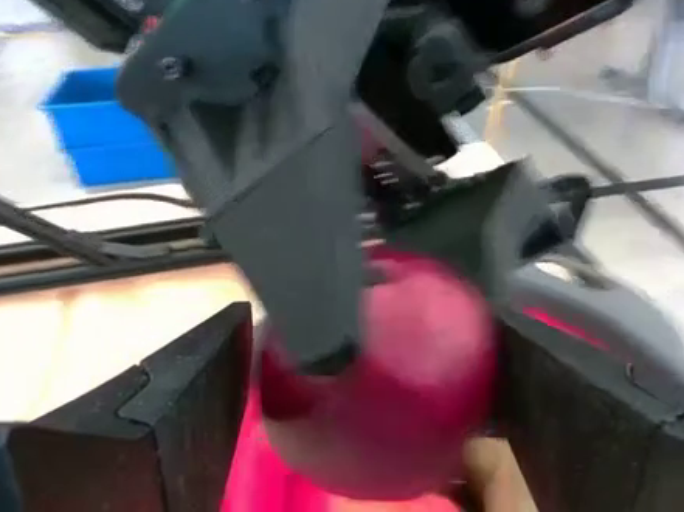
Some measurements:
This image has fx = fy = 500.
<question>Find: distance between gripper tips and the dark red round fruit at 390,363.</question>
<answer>27 millimetres</answer>
